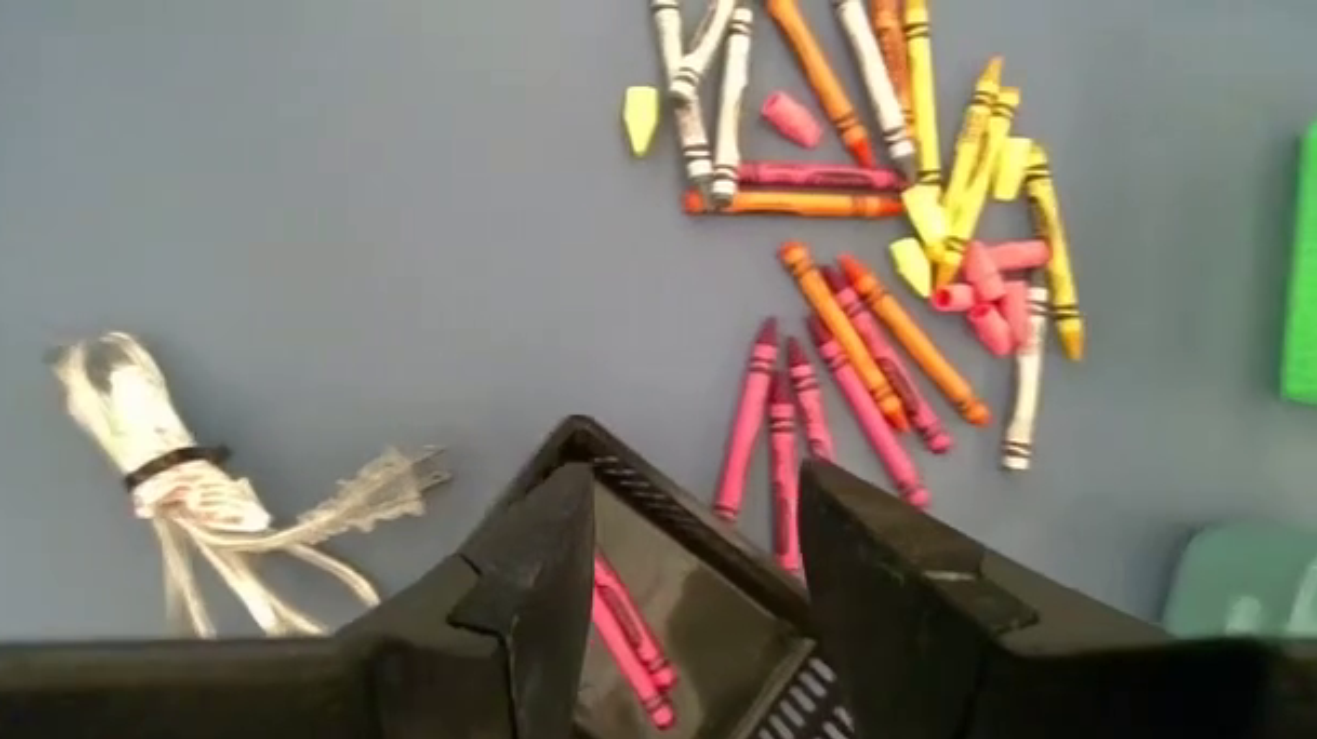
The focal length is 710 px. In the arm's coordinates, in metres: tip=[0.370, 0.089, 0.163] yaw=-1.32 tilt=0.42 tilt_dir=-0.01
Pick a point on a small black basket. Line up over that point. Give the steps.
Small black basket: at (766, 727)
Going straight down, the gripper lands at: (618, 463)
Offset right in the image ≈ 0.063 m
Offset up in the image ≈ -0.107 m
Image right, in the arm's axes = (cos(yaw), sin(yaw)) = (cos(-1.32), sin(-1.32)) = (0.248, -0.969)
Image up, in the arm's axes = (-sin(yaw), cos(yaw)) = (0.969, 0.248)
Move = offset right × image right + offset up × image up = 0.063 × (0.248, -0.969) + (-0.107) × (0.969, 0.248) = (-0.088, -0.088) m
New position = tip + move = (0.370, 0.089) + (-0.088, -0.088) = (0.282, 0.001) m
Length of the move = √((-0.088)² + (-0.088)²) = 0.124 m
Lined up before moving (within 0.02 m)? 0.124 ≥ 0.02, so no
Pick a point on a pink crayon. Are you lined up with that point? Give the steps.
Pink crayon: at (876, 428)
Going straight down, the gripper lands at: (618, 463)
Offset right in the image ≈ 0.111 m
Offset up in the image ≈ 0.010 m
Image right, in the arm's axes = (cos(yaw), sin(yaw)) = (cos(-1.32), sin(-1.32)) = (0.248, -0.969)
Image up, in the arm's axes = (-sin(yaw), cos(yaw)) = (0.969, 0.248)
Move = offset right × image right + offset up × image up = 0.111 × (0.248, -0.969) + 0.010 × (0.969, 0.248) = (0.037, -0.105) m
New position = tip + move = (0.370, 0.089) + (0.037, -0.105) = (0.407, -0.016) m
Length of the move = √(0.037² + (-0.105)²) = 0.111 m
Lined up (within 0.02 m)? 0.111 ≥ 0.02, so no
